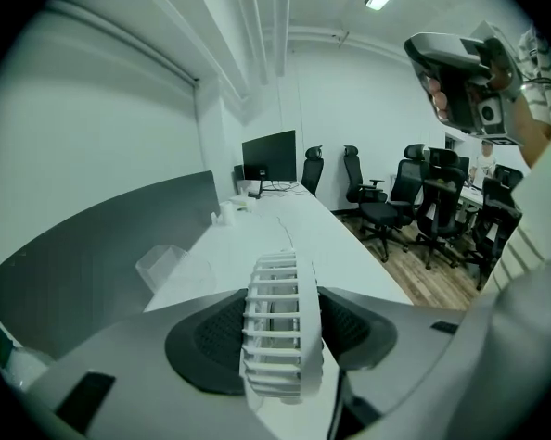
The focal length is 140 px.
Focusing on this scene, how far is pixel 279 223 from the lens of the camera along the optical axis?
0.600 metres

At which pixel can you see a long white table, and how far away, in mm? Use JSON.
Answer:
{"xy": [301, 231], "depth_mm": 521}

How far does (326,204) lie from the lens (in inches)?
86.88

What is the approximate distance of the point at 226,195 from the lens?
3.674ft

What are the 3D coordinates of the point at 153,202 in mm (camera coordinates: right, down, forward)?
(-316, -46, 298)

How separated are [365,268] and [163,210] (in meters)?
0.563

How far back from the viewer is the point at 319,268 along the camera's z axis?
0.335 metres

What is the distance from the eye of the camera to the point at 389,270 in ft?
3.487

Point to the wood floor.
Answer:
(426,273)

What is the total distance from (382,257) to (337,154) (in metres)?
1.585

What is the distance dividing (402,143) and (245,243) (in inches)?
121.88

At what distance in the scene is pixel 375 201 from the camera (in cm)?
154.1

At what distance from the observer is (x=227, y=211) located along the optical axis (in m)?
0.602

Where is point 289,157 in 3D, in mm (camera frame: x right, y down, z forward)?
(99, -444, 932)

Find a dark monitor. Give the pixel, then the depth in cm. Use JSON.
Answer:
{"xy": [268, 157], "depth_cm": 104.6}

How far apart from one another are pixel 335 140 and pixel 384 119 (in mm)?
1054

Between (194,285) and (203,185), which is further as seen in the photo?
(203,185)

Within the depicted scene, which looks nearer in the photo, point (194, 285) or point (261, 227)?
point (194, 285)

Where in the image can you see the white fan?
[275,355]

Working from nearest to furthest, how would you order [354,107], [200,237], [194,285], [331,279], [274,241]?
[194,285], [331,279], [274,241], [200,237], [354,107]

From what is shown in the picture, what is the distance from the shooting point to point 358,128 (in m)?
1.755
